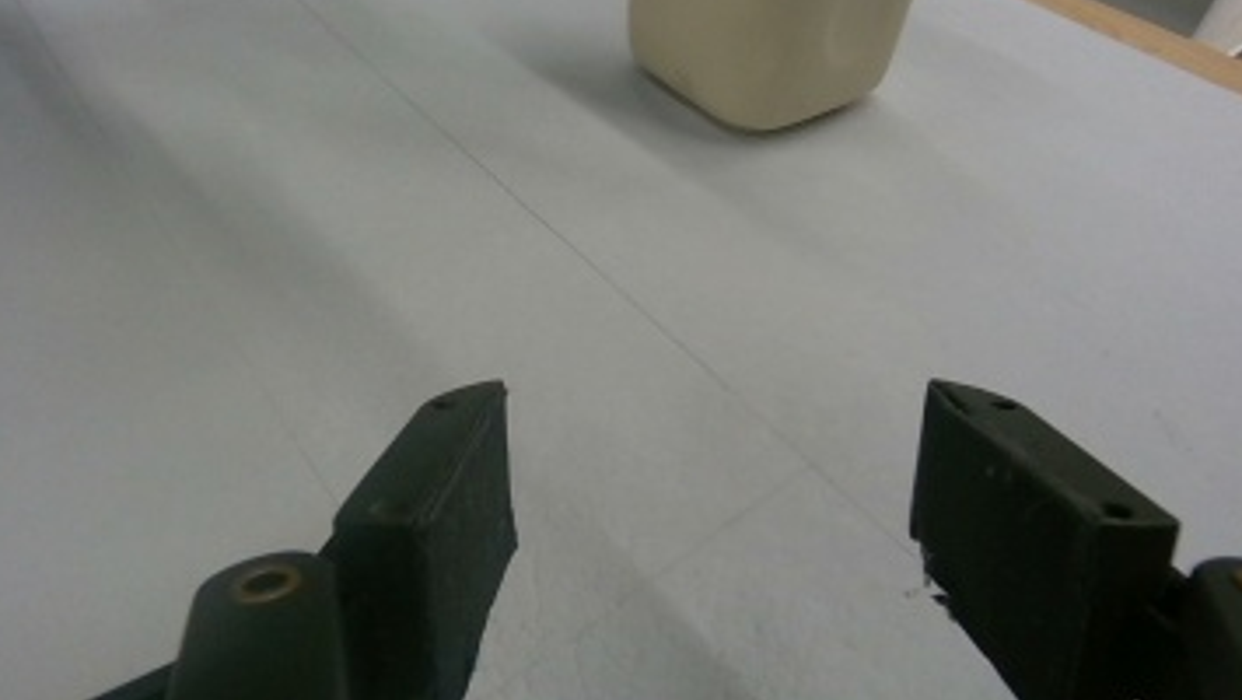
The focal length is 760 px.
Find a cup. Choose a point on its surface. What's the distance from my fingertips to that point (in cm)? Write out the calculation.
Where the fingertips would meet: at (705, 452), depth ≈ 11.2 cm
Cup: at (771, 36), depth ≈ 23.4 cm
Ahead = object depth - fingertip depth = 23.4 - 11.2 = 12.2 cm
Right of the fingertips ≈ 3.0 cm
Down from the fingertips ≈ -11.9 cm
Total distance = sqrt(ahead^2 + right^2 + down^2) = sqrt(12.2^2 + 3.0^2 + (-11.9)^2) = 17.3 cm
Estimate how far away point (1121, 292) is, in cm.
22.9
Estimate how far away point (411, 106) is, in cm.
26.6
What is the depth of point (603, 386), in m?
0.19
